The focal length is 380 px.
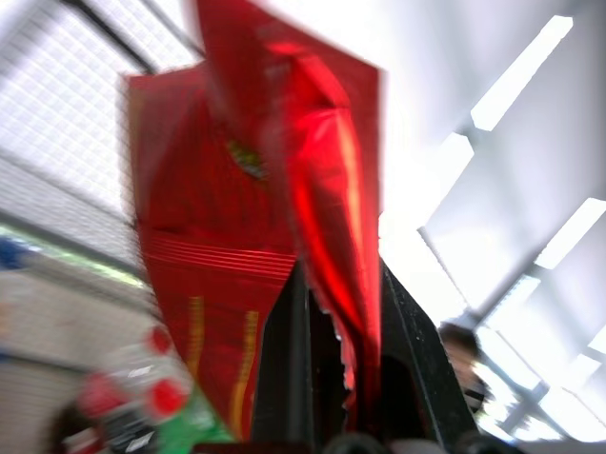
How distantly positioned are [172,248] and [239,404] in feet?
0.195

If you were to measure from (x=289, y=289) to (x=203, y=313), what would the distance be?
2.68 inches

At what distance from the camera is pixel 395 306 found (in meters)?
0.070

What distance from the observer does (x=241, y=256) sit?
125 millimetres

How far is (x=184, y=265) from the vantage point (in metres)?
0.134

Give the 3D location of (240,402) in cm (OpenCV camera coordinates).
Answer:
(-2.0, 5.6, 12.0)

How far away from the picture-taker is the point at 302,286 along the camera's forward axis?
0.232 ft

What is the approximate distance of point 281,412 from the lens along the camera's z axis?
2.37 inches

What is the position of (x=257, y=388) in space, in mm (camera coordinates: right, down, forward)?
(-8, 27, 62)

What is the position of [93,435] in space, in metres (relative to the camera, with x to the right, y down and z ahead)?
(-0.169, 0.169, 0.299)

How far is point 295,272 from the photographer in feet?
0.241

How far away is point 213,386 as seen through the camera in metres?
0.125

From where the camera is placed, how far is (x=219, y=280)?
0.127 metres

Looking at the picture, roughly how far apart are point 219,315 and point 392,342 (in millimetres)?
77

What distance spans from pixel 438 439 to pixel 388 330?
1.8cm

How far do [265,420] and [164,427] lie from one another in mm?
317

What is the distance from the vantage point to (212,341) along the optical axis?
0.127 m
